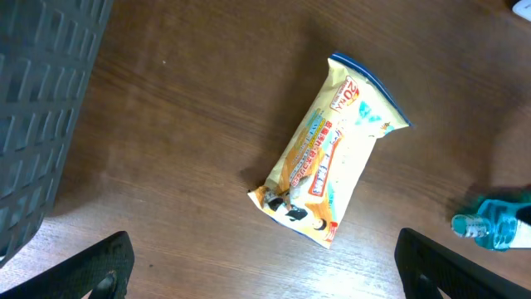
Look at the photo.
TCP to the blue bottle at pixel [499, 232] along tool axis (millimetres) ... 213
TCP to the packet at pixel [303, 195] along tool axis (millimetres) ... 173
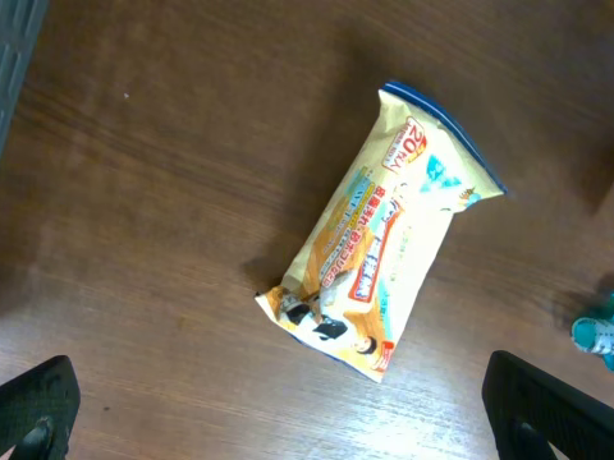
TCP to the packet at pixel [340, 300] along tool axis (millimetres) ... 173
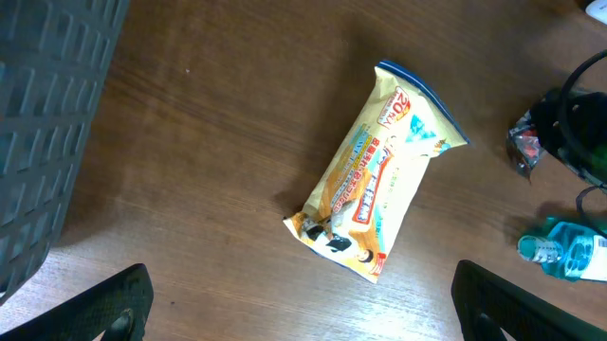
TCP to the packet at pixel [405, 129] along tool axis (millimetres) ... 224
